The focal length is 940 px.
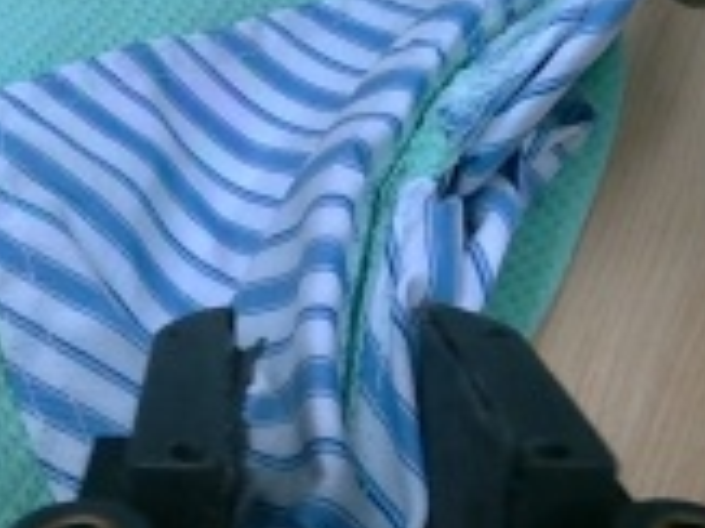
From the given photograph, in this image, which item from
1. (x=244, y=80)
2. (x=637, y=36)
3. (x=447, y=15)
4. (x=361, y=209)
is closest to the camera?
(x=361, y=209)

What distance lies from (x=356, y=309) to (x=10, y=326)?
1.89 inches

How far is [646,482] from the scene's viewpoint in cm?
14.3

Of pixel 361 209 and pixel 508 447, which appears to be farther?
pixel 361 209

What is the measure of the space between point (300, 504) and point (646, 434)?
0.075 metres

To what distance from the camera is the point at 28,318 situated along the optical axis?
4.68 inches

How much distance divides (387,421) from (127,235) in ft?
0.176

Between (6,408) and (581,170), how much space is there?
107mm

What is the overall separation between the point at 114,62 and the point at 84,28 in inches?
0.54

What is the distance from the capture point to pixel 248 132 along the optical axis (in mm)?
161

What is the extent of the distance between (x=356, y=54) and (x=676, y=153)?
0.198 ft

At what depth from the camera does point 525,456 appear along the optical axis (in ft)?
0.241

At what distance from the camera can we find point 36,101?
14.5cm

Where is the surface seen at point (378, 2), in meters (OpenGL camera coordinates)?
(0.004, 0.048, -0.177)

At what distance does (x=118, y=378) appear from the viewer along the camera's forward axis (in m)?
0.116

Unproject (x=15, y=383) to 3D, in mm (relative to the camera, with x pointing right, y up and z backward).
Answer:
(-43, -15, -115)

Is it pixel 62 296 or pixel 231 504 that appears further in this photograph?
pixel 62 296

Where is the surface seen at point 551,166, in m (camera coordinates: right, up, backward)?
(0.033, 0.016, -0.165)

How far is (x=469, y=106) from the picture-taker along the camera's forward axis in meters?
0.127

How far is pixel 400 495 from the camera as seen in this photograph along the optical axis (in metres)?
0.095

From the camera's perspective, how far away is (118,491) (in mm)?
79

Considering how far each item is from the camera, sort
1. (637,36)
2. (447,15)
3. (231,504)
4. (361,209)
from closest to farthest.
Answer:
(231,504) → (361,209) → (447,15) → (637,36)

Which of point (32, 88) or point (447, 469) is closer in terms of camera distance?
point (447, 469)
